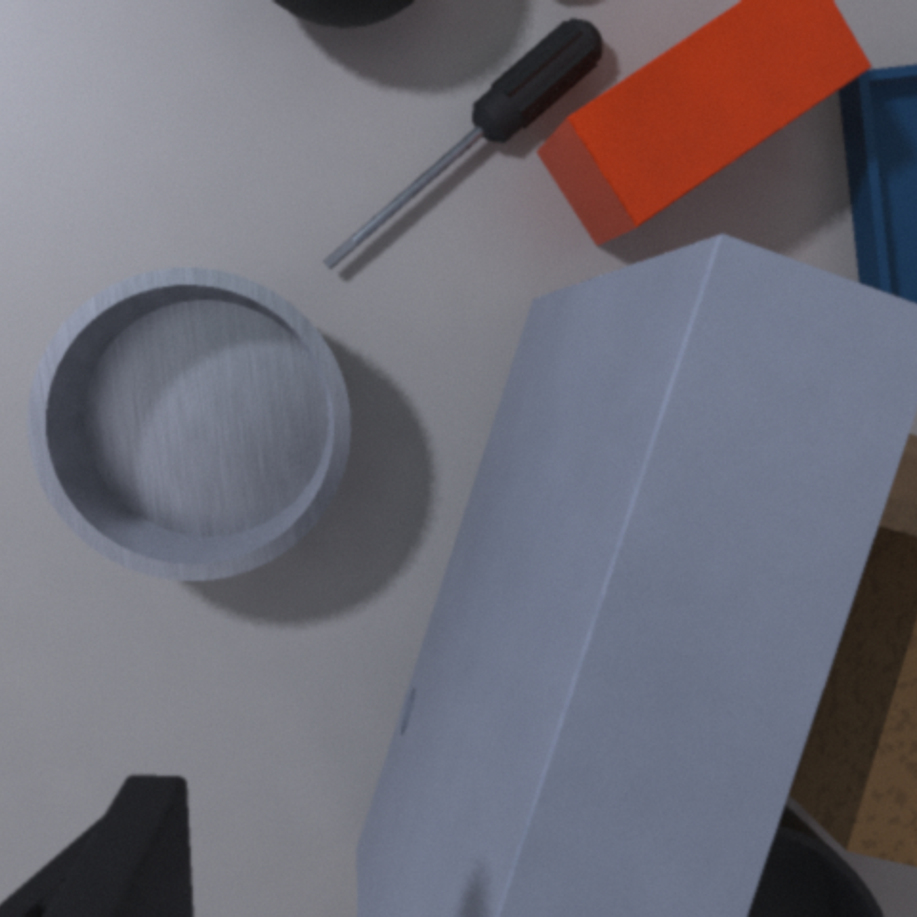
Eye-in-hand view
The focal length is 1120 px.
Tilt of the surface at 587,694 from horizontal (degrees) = 0
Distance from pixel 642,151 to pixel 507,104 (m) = 0.05
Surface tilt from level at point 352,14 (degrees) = 82
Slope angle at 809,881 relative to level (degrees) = 0
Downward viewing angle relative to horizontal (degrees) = 83
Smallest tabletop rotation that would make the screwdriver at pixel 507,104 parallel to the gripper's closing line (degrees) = 43
